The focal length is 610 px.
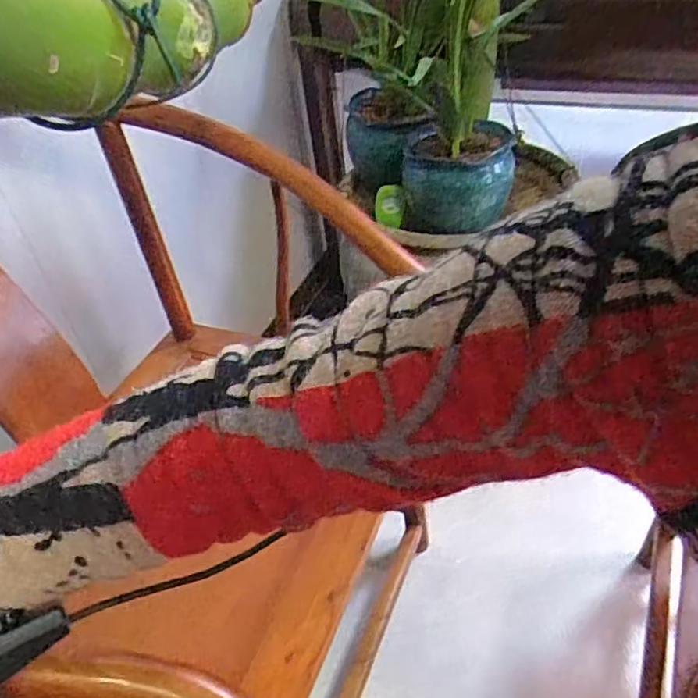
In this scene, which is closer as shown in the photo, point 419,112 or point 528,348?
point 528,348

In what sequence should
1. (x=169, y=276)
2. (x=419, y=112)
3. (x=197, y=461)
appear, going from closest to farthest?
(x=197, y=461) → (x=169, y=276) → (x=419, y=112)

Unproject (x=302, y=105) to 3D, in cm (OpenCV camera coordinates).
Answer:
(-8.8, -46.0, 115.7)

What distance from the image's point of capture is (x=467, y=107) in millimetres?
942

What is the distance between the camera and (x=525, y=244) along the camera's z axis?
8.82 inches

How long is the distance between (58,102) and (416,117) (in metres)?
0.866

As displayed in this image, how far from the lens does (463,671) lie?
939mm

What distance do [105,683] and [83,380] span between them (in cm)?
47.1

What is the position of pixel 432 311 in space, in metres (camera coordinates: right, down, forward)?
(0.032, -0.014, 0.237)

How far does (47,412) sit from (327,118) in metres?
0.788

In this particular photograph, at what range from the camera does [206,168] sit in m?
1.031

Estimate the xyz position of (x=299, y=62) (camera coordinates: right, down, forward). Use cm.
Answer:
(-8.3, -47.6, 102.2)

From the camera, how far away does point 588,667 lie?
0.935m

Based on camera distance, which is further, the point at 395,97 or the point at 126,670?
the point at 395,97

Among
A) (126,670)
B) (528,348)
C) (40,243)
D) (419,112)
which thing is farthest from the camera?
(419,112)

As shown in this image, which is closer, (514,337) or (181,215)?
(514,337)

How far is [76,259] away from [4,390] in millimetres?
293

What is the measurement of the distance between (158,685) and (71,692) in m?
0.052

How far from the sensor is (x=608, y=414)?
0.208 meters

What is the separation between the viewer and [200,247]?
49.61 inches

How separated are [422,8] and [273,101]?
342mm

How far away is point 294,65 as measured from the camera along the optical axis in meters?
1.021

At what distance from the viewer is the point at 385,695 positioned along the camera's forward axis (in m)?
0.918
